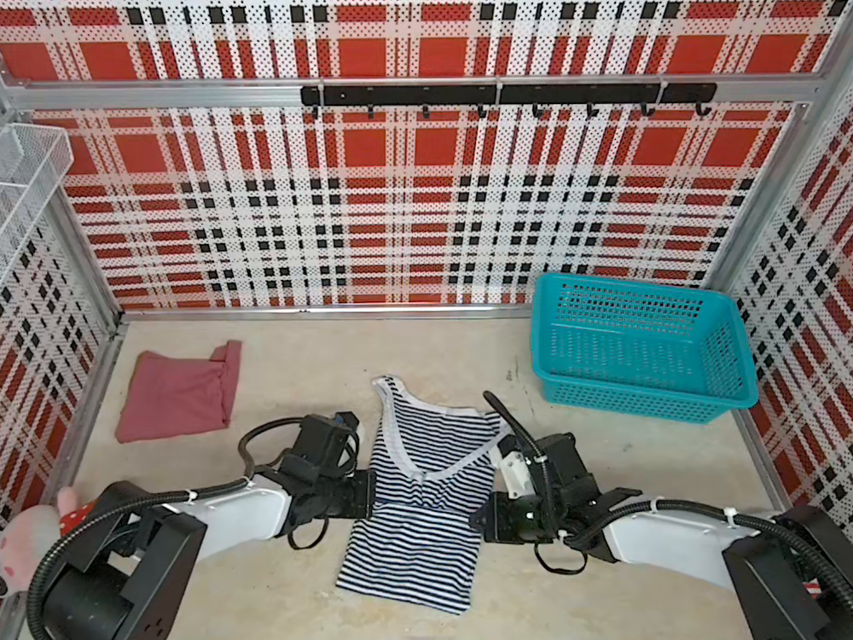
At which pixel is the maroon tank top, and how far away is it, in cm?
(165, 395), 109.0 cm
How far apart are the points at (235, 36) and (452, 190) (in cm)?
42.0
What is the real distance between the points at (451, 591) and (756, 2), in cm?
89.5
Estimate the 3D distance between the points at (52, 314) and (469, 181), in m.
0.753
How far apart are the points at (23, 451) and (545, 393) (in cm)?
85.8
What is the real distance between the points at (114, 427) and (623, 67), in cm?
97.2
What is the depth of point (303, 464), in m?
0.759
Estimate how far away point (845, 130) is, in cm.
89.9
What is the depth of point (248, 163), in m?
1.031
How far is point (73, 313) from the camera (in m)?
1.163
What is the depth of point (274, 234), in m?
1.156
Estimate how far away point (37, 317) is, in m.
1.029
